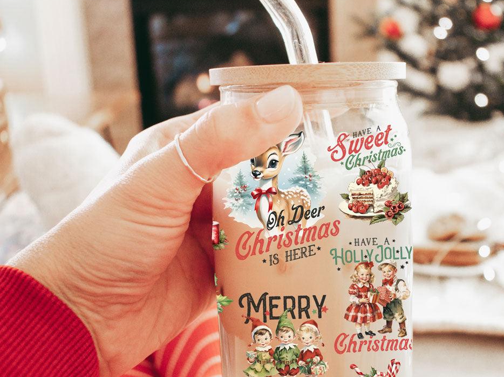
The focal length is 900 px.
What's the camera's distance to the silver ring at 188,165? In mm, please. 360 mm
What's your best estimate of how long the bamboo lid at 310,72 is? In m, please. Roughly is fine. 0.07 m
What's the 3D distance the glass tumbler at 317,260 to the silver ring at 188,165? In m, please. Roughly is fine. 0.07 m
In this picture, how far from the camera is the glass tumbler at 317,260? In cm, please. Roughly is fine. 34 cm
